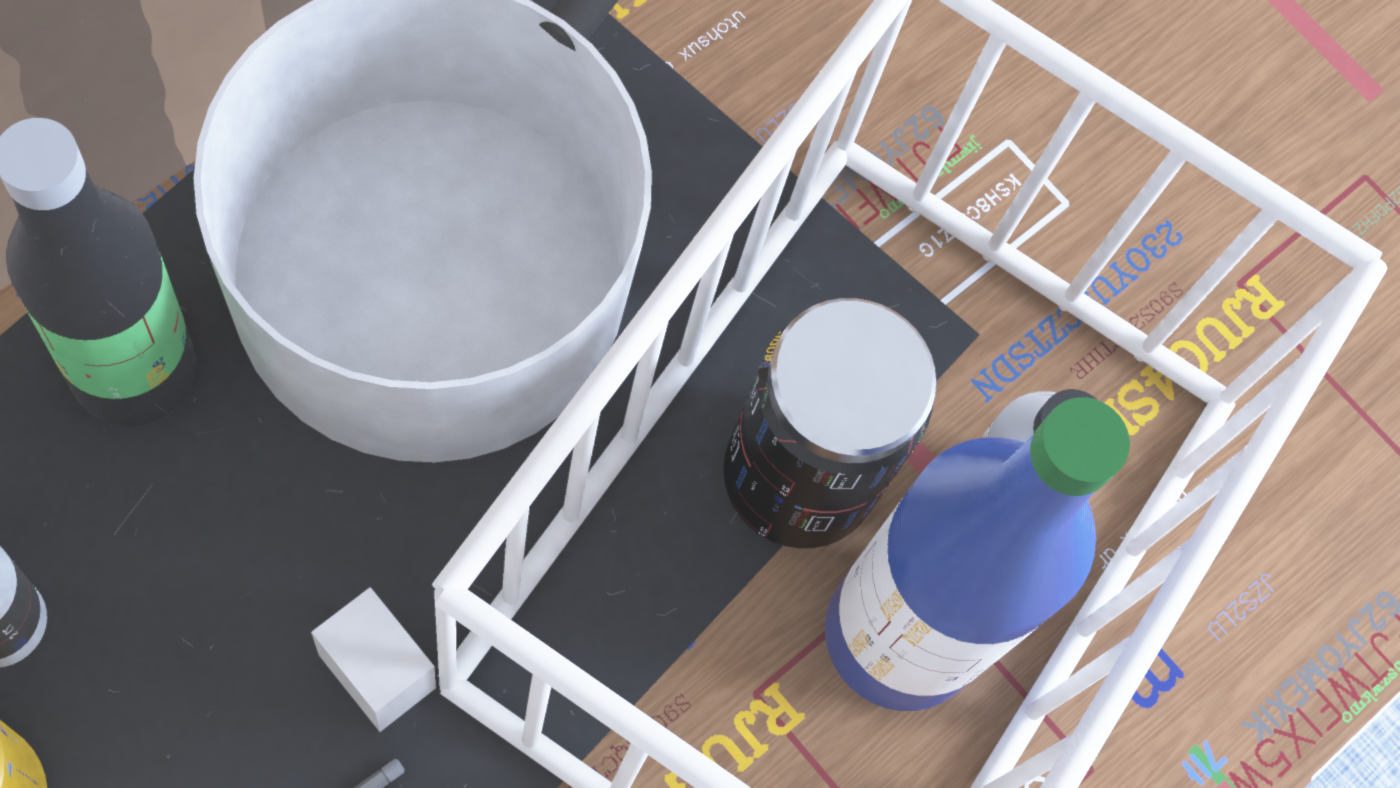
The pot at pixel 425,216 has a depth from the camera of thirty-nine inches.
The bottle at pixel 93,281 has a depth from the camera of thirty-two inches.
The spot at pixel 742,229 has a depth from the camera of forty inches.
